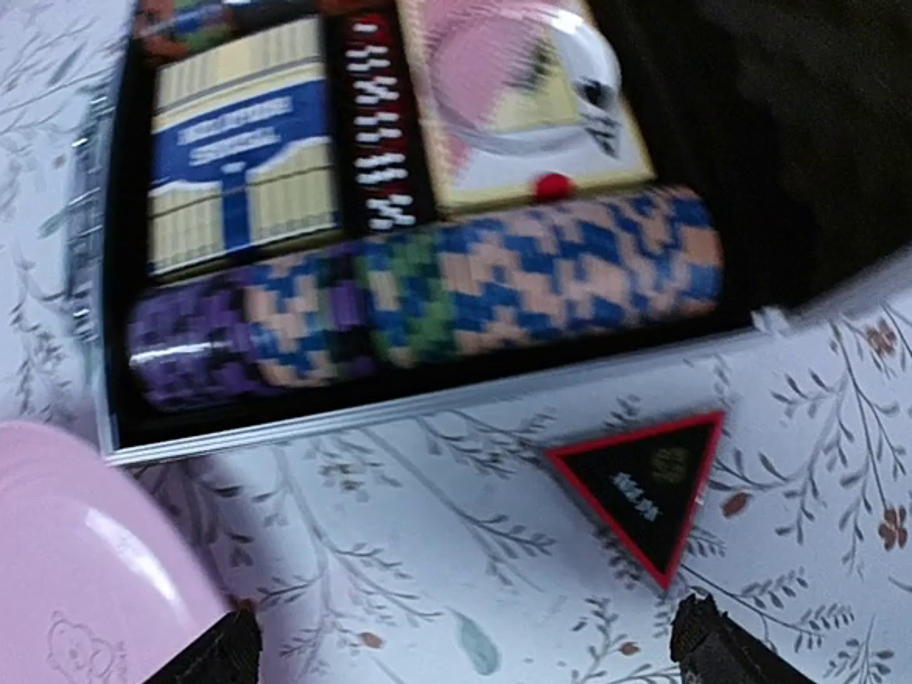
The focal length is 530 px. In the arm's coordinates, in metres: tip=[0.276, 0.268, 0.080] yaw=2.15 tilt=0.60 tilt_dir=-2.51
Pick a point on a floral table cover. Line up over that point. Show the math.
Floral table cover: pixel (439, 599)
Spot straight below the gripper: (476, 568)
Offset right in the picture ≈ -0.012 m
Offset up in the picture ≈ -0.010 m
Picture right, in the arm's axes = (cos(yaw), sin(yaw)) = (cos(2.15), sin(2.15)) = (-0.547, 0.837)
Picture up, in the arm's axes = (-sin(yaw), cos(yaw)) = (-0.837, -0.547)
Move = offset right × picture right + offset up × picture up = -0.012 × (-0.547, 0.837) + (-0.010) × (-0.837, -0.547) = (0.015, -0.005) m
Target = tip + move = (0.276, 0.268) + (0.015, -0.005) = (0.291, 0.263) m
Distance to move = √(0.015² + (-0.005)²) = 0.016 m
Lined up to begin with (within 0.02 m)? 0.016 < 0.02, so yes
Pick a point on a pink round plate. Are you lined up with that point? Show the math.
Pink round plate: pixel (83, 591)
Spot straight below the gripper: (476, 568)
Offset right in the picture ≈ -0.153 m
Offset up in the picture ≈ -0.020 m
Picture right, in the arm's axes = (cos(yaw), sin(yaw)) = (cos(2.15), sin(2.15)) = (-0.547, 0.837)
Picture up, in the arm's axes = (-sin(yaw), cos(yaw)) = (-0.837, -0.547)
Move = offset right × picture right + offset up × picture up = -0.153 × (-0.547, 0.837) + (-0.020) × (-0.837, -0.547) = (0.100, -0.117) m
Target = tip + move = (0.276, 0.268) + (0.100, -0.117) = (0.376, 0.151) m
Distance to move = √(0.100² + (-0.117)²) = 0.154 m
Lined up (within 0.02 m)? 0.154 ≥ 0.02, so no
